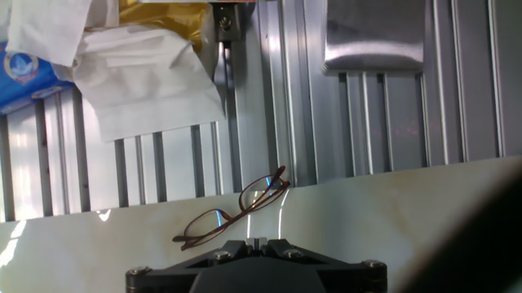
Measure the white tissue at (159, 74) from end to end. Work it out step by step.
Real span ~ 12.4 cm
Edge pixels: (80, 90), (203, 66)
Span in the image = sqrt((203 - 80)**2 + (90 - 66)**2) = 125 px
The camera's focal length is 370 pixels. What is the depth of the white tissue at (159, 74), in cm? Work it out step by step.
Depth = focal length * real span / span in the image = 370 * 12.4 / 125 = 36.7 cm
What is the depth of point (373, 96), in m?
0.388
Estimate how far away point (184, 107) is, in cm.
38.2
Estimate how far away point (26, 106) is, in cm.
38.3
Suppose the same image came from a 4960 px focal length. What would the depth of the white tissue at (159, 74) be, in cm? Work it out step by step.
Depth = focal length * real span / span in the image = 4960 * 12.4 / 125 = 492.0 cm
